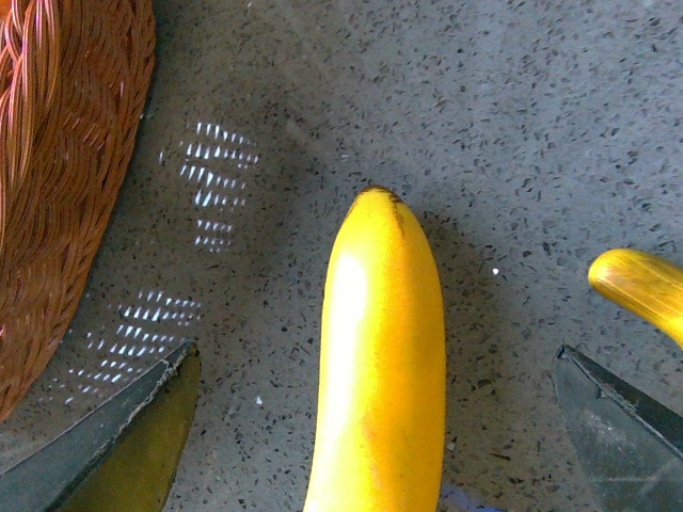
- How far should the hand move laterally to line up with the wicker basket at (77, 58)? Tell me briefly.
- For the wicker basket: 9.6 centimetres left.
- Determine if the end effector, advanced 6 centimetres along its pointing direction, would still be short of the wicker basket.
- yes
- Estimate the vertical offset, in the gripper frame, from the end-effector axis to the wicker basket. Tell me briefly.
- Looks like 5.8 centimetres up.
